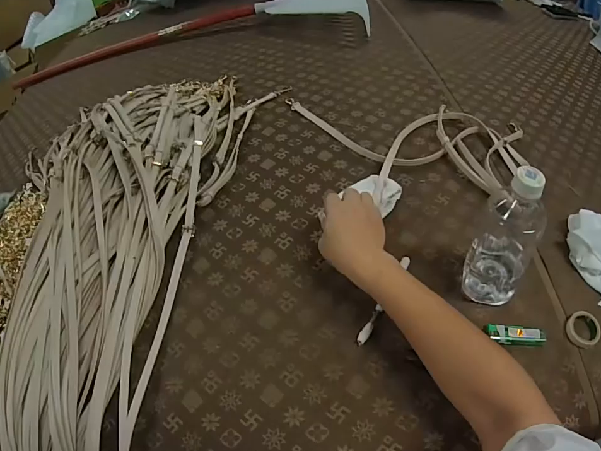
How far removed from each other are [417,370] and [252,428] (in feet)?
0.62

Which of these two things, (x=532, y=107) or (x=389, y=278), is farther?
(x=532, y=107)

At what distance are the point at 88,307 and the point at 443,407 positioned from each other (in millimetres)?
457

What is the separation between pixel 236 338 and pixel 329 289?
0.13 meters

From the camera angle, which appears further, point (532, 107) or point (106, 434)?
point (532, 107)

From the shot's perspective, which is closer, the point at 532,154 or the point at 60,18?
the point at 532,154

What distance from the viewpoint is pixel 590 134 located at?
627 mm

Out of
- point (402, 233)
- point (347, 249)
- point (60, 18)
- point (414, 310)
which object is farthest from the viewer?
point (60, 18)

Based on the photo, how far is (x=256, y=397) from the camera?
39.4 cm

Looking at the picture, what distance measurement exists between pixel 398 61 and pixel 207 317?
703mm

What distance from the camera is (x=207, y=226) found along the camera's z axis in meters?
0.56

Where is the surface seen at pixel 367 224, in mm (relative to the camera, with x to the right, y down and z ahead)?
(74, -1, 424)

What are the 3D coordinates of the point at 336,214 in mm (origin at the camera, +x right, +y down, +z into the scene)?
(40, -13, 433)

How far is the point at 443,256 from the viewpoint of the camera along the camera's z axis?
1.563 ft

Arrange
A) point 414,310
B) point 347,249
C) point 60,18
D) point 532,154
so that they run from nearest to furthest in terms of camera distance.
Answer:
point 414,310 < point 347,249 < point 532,154 < point 60,18

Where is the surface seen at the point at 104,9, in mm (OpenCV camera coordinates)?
(-1000, -1109, 1551)

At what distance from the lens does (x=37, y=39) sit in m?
1.64

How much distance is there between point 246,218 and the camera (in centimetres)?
56.4

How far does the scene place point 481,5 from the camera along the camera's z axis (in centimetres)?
116.4

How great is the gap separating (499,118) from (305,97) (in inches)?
15.15

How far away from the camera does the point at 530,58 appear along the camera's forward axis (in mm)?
847

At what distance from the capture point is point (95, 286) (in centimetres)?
47.8

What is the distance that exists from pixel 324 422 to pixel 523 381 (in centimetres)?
20.7
